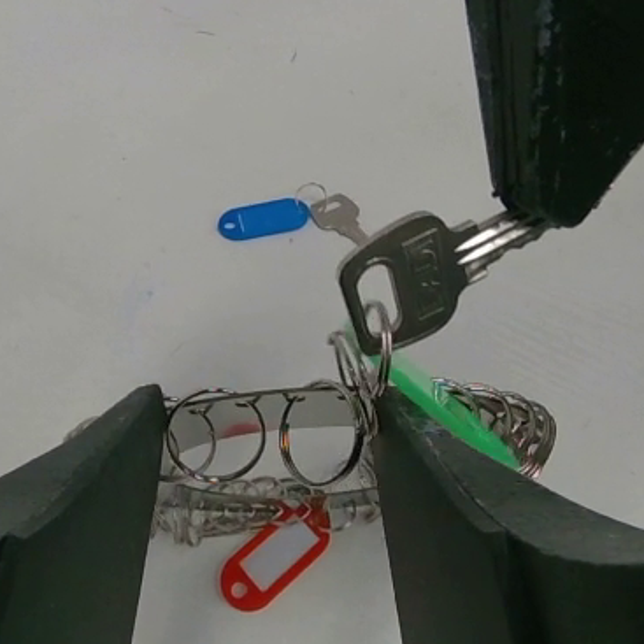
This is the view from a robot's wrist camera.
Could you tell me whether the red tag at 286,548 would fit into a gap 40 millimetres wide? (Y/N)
Y
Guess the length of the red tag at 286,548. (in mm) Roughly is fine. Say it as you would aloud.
Forty-nine millimetres
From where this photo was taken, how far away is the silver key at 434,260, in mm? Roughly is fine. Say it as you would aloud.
One hundred eleven millimetres
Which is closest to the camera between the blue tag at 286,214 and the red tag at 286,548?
The red tag
